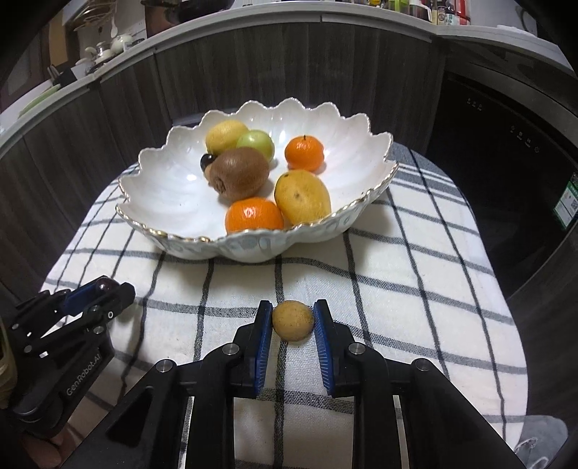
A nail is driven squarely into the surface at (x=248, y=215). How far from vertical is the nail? around 21°
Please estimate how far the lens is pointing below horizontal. around 47°
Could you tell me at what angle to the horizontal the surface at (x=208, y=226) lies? around 3°
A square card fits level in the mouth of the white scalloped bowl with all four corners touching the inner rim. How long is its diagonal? around 0.274 metres
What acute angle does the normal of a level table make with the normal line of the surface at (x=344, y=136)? around 56°
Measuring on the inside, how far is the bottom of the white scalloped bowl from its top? around 0.062 metres
